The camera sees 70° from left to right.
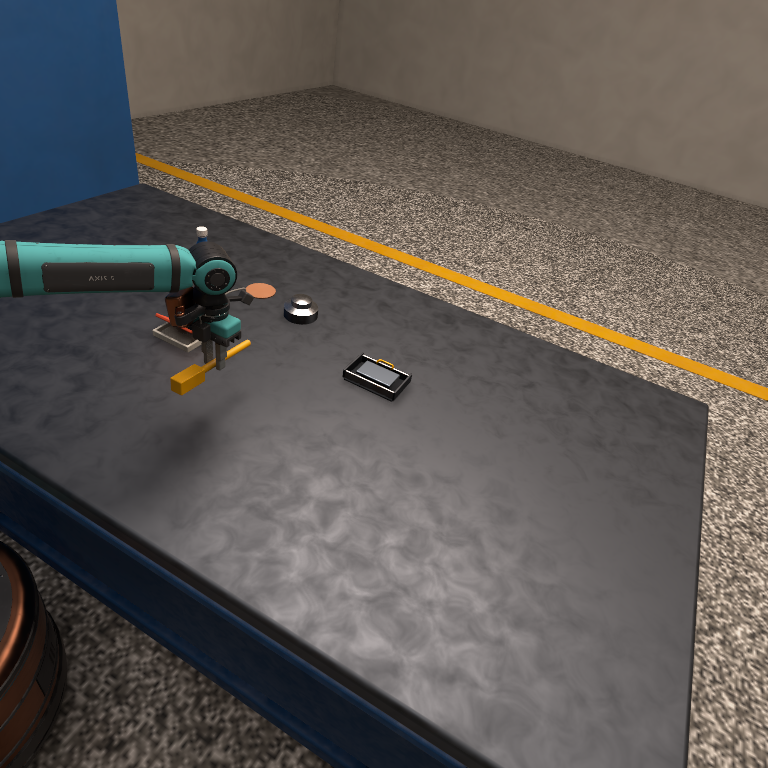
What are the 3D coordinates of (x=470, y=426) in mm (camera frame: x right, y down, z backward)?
(212, 104, -1340)

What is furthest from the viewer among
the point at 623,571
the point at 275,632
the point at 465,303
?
the point at 465,303

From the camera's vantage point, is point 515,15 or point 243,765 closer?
point 243,765

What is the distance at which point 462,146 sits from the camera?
21.924 feet

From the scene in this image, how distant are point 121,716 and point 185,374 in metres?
1.041

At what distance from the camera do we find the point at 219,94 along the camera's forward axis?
6455mm

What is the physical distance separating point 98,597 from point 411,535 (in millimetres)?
970

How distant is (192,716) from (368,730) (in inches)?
26.92

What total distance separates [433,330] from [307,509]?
30.55 inches

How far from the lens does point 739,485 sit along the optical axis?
2605mm

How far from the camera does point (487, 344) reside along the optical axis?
1.645 meters

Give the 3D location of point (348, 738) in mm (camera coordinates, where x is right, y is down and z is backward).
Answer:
(-76, 761, -1173)

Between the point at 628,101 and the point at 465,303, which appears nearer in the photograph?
the point at 465,303

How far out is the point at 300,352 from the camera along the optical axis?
4.827ft

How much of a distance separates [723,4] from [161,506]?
764.8cm

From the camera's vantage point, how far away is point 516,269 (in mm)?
4132

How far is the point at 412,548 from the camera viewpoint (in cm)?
104.0

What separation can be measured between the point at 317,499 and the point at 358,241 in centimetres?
325.4

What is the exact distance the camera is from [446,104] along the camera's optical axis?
7.716 meters

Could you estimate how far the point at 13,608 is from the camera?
48.89 inches

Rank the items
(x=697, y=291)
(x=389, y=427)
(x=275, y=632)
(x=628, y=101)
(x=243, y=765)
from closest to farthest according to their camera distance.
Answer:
(x=275, y=632) → (x=389, y=427) → (x=243, y=765) → (x=697, y=291) → (x=628, y=101)

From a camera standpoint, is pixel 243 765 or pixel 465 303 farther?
pixel 465 303

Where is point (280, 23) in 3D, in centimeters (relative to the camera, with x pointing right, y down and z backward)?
(-130.0, -452.9, -686.6)
